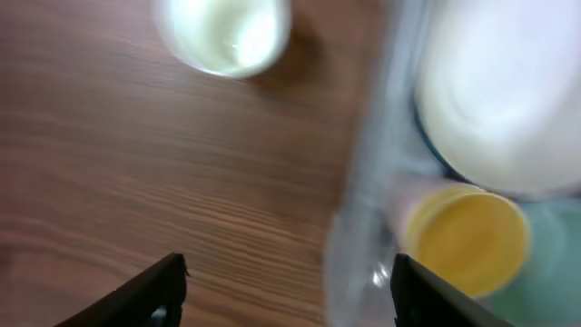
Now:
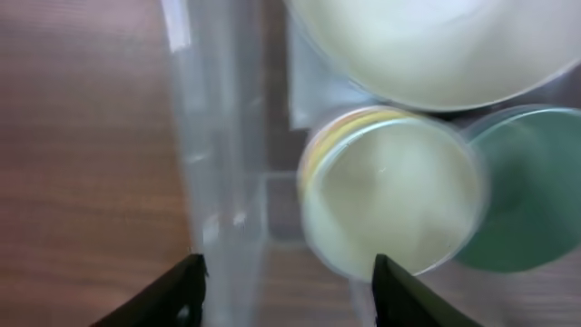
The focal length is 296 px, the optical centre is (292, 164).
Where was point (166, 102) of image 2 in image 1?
[260, 136]
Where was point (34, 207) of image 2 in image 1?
[119, 209]
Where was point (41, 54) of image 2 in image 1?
[167, 83]
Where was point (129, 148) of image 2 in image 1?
[218, 169]
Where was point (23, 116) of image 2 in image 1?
[135, 130]
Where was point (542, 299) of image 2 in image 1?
out of view
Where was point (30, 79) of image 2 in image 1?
[151, 102]
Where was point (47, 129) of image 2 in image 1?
[152, 144]
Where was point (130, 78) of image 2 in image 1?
[235, 113]
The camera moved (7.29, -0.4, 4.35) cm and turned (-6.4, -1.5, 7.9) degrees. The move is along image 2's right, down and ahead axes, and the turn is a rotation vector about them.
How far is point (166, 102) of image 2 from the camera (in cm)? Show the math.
In image 1: (260, 136)
Lens distortion: small
With the camera's turn undone = (260, 136) rotated by (6.4, 1.5, -7.9) degrees = (261, 107)
Disparity in x = 261 - 166 = 95 px
Pixels from centre = 261 - 292 = -31 px
Depth = (focal length · move right - pixels from centre · move ahead) / disparity = (296 · 7.29 - (-31) · 4.35) / 95 = (2157.84 - (-134.85)) / 95 = 2292.69 / 95 = 24.1 cm
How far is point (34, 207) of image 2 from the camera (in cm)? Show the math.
In image 1: (119, 209)
Lens distortion: small
With the camera's turn undone = (119, 209) rotated by (6.4, 1.5, -7.9) degrees = (137, 197)
Disparity in x = 137 - 34 = 103 px
Pixels from centre = 137 - 292 = -155 px
Depth = (focal length · move right - pixels from centre · move ahead) / disparity = (296 · 7.29 - (-155) · 4.35) / 103 = (2157.84 - (-674.25)) / 103 = 2832.09 / 103 = 27.5 cm
